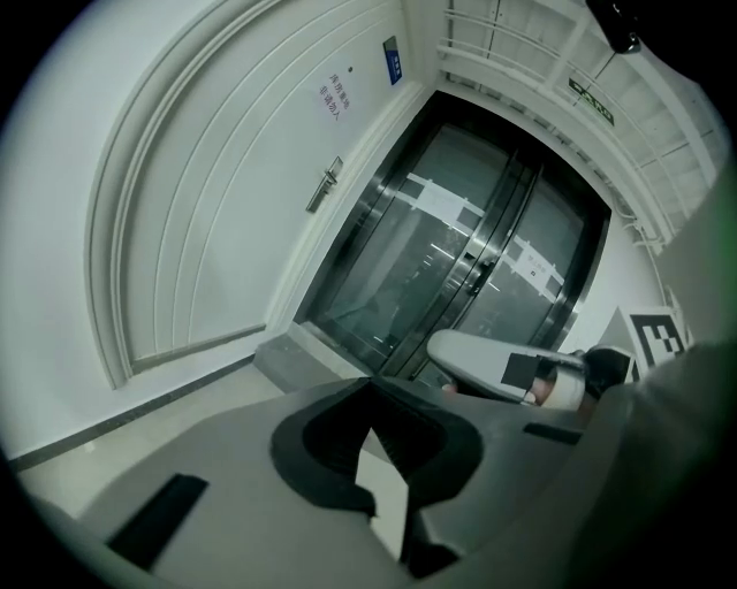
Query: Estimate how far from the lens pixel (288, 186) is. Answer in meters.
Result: 0.64
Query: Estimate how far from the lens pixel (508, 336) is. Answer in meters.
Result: 1.09
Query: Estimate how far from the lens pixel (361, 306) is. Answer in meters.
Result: 1.33
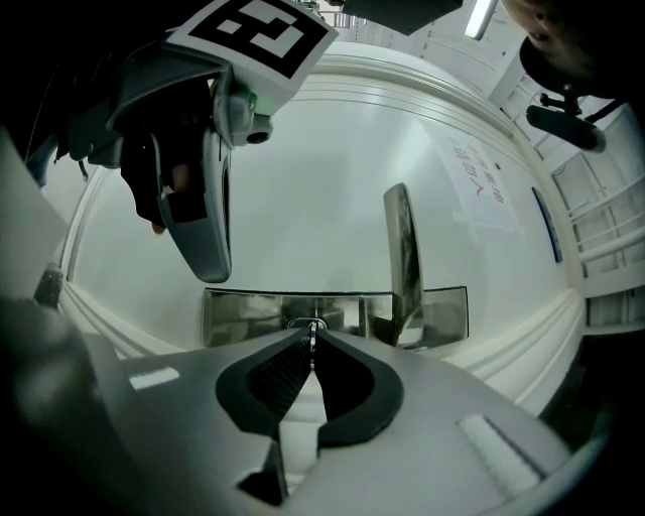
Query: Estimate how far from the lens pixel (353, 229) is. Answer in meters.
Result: 0.18
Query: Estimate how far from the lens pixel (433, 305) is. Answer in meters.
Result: 0.15
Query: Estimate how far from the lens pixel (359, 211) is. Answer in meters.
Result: 0.19
